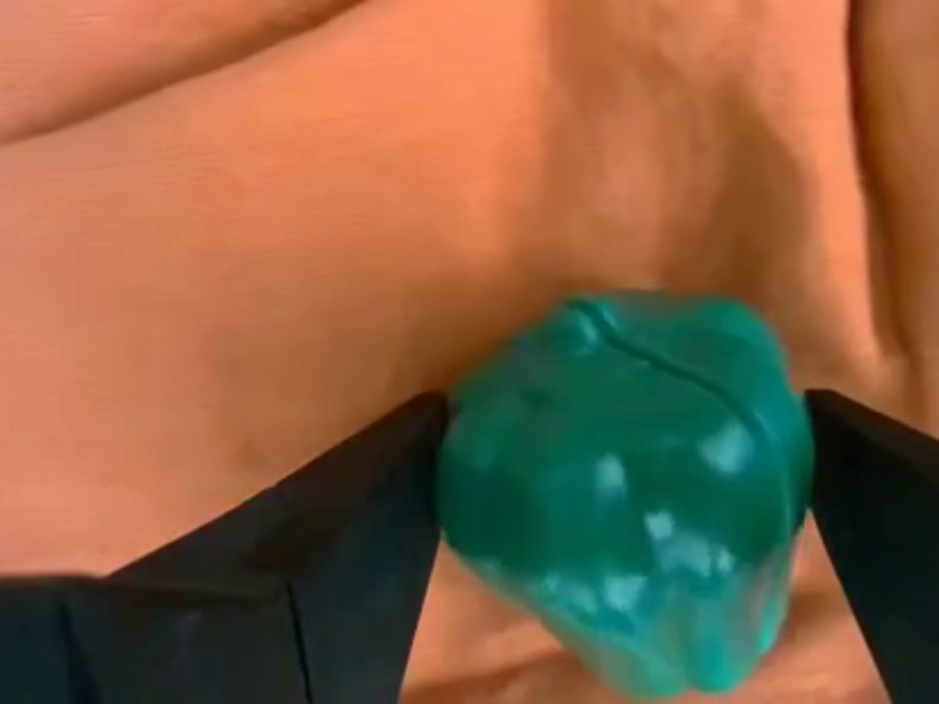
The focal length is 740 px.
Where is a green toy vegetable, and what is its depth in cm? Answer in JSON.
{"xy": [623, 481], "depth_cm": 8.3}
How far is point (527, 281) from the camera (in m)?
0.10
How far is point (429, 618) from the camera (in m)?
0.11
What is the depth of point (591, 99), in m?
0.10
